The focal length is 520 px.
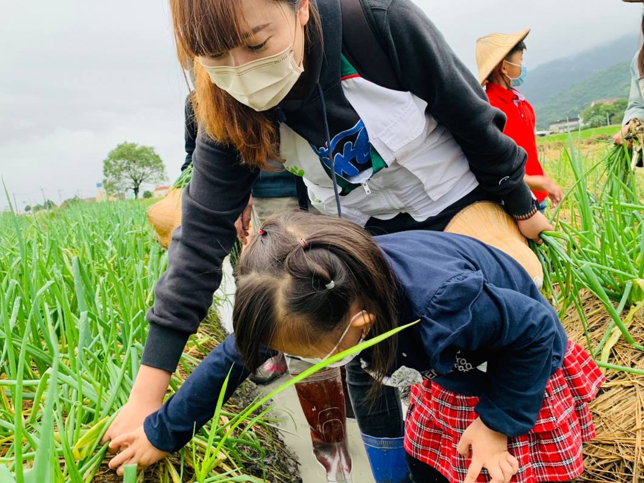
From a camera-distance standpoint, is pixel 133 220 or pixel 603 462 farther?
pixel 133 220

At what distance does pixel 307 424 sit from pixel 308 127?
1190mm

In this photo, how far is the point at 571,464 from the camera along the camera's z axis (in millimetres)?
1047

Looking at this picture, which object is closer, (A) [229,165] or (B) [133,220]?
(A) [229,165]

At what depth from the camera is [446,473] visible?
116 centimetres

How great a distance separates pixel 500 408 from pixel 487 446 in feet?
0.30

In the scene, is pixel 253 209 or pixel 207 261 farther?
pixel 253 209

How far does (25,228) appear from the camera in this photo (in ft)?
11.4

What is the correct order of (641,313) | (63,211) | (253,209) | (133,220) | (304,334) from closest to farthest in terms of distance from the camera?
(304,334) < (641,313) < (253,209) < (133,220) < (63,211)

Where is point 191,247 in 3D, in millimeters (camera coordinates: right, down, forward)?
(-305, 15, 1213)

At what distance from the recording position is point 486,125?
1131 mm

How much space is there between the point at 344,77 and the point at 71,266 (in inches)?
54.5

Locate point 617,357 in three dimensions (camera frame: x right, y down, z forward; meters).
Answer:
(0.83, 0.32, 1.43)

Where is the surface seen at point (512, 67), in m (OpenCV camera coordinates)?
(0.84, -0.76, 2.26)

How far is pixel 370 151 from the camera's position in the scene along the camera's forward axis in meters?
1.18

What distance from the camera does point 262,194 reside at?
6.16 feet

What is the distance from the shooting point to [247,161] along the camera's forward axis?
1177 mm

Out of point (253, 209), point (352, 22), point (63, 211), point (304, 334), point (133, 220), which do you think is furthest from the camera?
point (63, 211)

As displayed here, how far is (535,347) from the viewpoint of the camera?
0.94 meters

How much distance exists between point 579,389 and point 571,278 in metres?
0.47

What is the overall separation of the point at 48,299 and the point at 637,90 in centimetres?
284

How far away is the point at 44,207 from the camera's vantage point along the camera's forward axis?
365cm

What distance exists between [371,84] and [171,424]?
2.69 feet
